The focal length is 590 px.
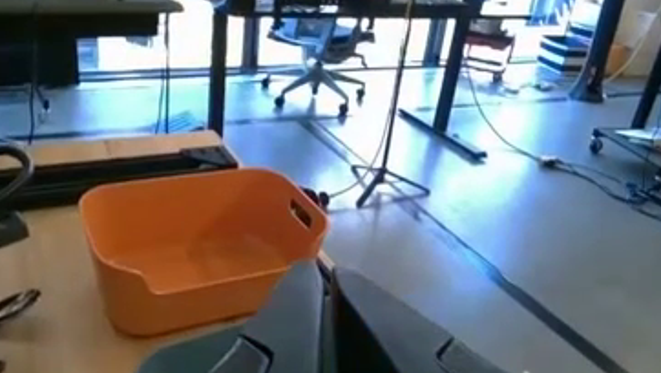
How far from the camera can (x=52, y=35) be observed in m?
0.950

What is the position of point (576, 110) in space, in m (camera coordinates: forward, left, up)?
(4.194, -1.674, 0.521)

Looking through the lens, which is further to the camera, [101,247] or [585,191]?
[585,191]

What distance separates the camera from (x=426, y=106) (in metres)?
3.721

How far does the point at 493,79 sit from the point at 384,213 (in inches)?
89.16

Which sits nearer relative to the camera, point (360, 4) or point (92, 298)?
point (92, 298)

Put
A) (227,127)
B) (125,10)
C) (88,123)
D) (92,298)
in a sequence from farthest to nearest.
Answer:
(227,127) > (88,123) > (125,10) > (92,298)

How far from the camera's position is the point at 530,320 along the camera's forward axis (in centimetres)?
203.2

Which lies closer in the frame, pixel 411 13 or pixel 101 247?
pixel 101 247

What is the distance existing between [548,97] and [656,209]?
63.75 inches

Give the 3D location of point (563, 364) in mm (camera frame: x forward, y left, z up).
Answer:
(1843, -698, -538)

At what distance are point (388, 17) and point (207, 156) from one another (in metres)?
1.951

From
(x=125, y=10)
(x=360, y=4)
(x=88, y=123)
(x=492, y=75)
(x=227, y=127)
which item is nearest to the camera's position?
(x=125, y=10)

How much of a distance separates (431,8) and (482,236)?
1.034m

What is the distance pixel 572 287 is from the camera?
2238 millimetres

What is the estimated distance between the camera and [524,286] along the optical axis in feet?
7.245

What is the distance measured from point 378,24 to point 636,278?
2.096 metres

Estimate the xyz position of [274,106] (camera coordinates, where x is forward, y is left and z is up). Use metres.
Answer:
(3.513, 0.337, 0.474)

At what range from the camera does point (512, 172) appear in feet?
10.296

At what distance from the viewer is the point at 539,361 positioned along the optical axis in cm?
184.5

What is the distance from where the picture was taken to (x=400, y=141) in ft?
11.049

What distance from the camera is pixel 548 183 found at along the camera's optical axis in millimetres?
3073

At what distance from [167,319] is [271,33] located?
3.171m
